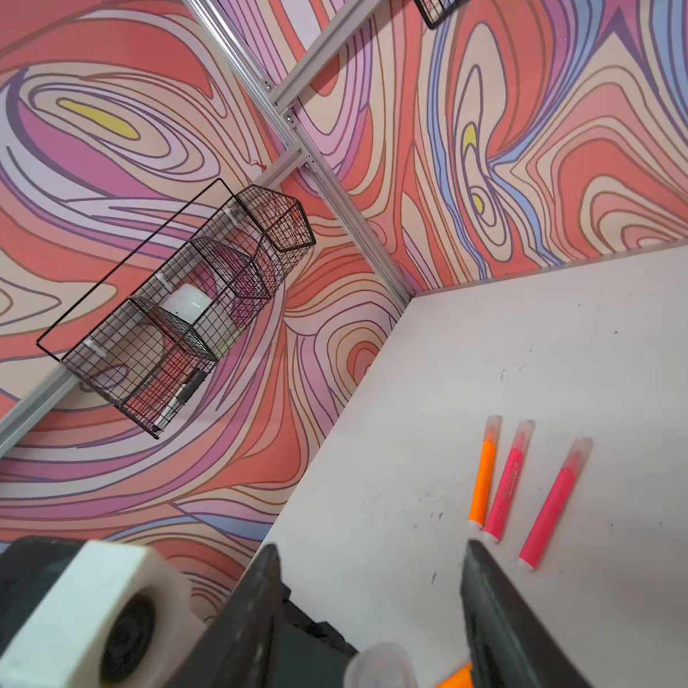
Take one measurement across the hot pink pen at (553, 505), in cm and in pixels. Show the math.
Actual span ~ 13.8 cm
Edge pixels: (525, 566), (586, 438)
Span in the image = sqrt((586 - 525)**2 + (566 - 438)**2) = 142 px
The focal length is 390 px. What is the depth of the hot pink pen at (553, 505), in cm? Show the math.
Distance from the camera = focal length * actual span / span in the image = 390 * 13.8 / 142 = 37.9 cm
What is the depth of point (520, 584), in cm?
35.7
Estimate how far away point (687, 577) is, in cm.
29.2
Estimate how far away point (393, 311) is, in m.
0.916
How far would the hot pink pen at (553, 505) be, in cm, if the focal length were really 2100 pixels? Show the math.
Distance from the camera = focal length * actual span / span in the image = 2100 * 13.8 / 142 = 204.1 cm
